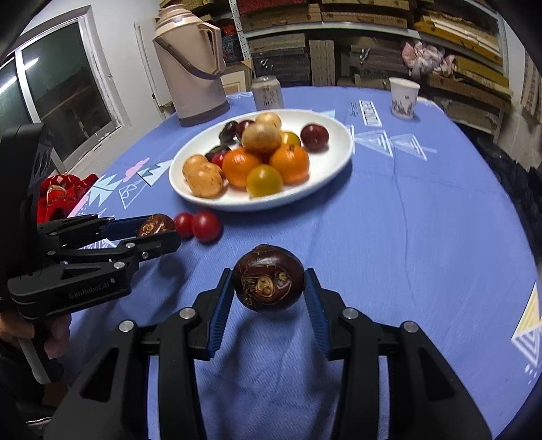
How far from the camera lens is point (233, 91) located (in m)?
1.253

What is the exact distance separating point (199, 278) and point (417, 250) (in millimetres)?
207

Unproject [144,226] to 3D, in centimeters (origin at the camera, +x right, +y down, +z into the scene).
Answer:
(-11.0, 0.3, 16.2)

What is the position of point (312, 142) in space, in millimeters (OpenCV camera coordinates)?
(60, -109, 262)

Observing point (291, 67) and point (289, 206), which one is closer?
point (289, 206)

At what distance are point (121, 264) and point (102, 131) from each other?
5.171 feet

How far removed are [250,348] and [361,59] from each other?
1465 millimetres

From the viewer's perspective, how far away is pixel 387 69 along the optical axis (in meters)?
0.861

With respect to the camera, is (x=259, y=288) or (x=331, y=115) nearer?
(x=259, y=288)

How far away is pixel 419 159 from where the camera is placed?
241mm

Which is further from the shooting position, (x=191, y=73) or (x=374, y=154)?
(x=191, y=73)

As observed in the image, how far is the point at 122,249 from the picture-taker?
11.2 centimetres

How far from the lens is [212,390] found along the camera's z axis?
112 millimetres

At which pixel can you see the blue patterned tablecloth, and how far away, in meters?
(407, 237), 0.167 meters

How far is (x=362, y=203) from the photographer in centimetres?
20.8

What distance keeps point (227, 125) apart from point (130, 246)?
27.3 cm

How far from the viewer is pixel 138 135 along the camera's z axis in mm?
1227

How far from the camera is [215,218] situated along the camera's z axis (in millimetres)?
204
